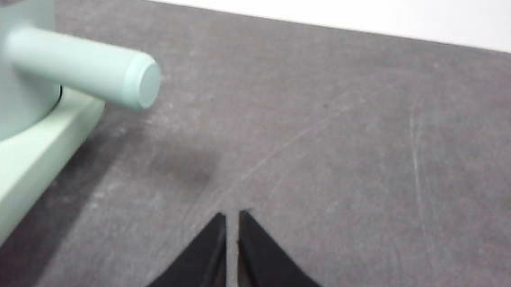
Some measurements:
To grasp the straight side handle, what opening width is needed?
0.028 meters
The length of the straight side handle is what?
0.087 meters
